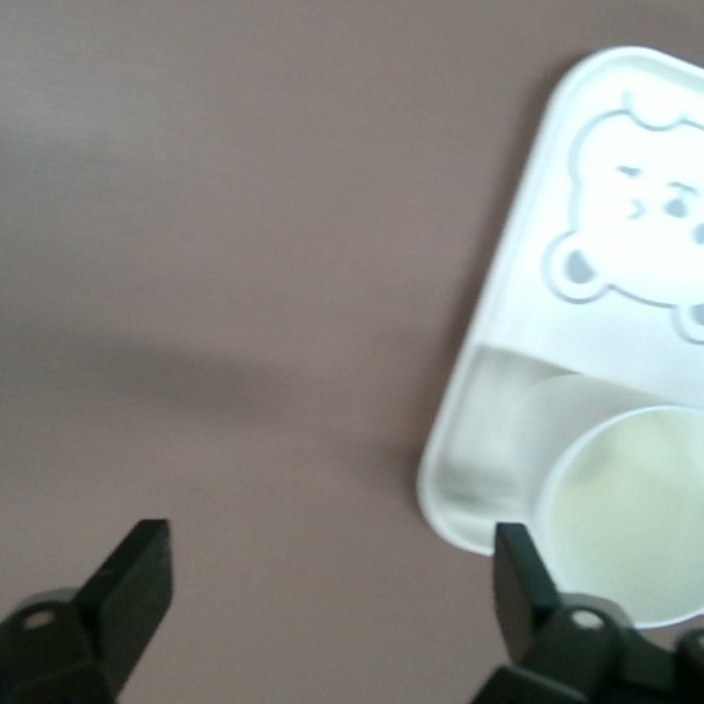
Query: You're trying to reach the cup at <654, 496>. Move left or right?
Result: right
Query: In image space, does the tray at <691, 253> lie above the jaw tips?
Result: yes
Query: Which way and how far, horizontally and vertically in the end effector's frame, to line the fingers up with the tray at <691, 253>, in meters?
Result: right by 0.149 meters, up by 0.084 meters
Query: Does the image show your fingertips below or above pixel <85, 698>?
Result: above
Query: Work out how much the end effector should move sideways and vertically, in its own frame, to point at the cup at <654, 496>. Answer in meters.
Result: right by 0.139 meters, down by 0.026 meters
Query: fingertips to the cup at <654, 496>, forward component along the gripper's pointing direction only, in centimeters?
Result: approximately 11.8 centimeters
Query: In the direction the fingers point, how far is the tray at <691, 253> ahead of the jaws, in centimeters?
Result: approximately 11.3 centimeters
